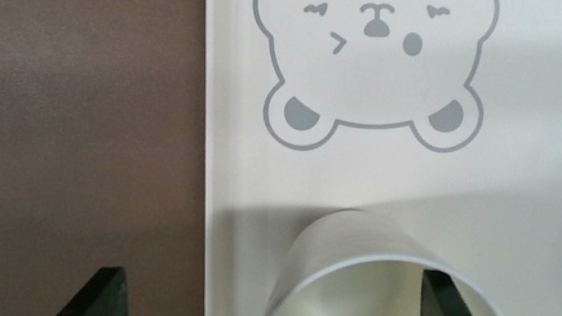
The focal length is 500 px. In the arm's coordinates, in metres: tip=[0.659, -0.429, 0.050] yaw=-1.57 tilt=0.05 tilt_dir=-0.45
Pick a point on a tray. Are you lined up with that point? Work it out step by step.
Tray: at (483, 72)
Going straight down, the gripper lands at: (273, 296)
Gap right in the picture ≈ 0.089 m
Gap up in the picture ≈ 0.073 m
Picture right, in the arm's axes = (cos(yaw), sin(yaw)) = (cos(-1.57), sin(-1.57)) = (0.001, -1.000)
Picture up, in the arm's axes = (-sin(yaw), cos(yaw)) = (1.000, 0.001)
Move = gap right × picture right + gap up × picture up = 0.089 × (0.001, -1.000) + 0.073 × (1.000, 0.001) = (0.073, -0.089) m
Target = tip + move = (0.659, -0.429) + (0.073, -0.089) = (0.732, -0.518) m
Length of the move = √(0.073² + (-0.089)²) = 0.115 m
Lined up (within 0.02 m)? 0.115 ≥ 0.02, so no
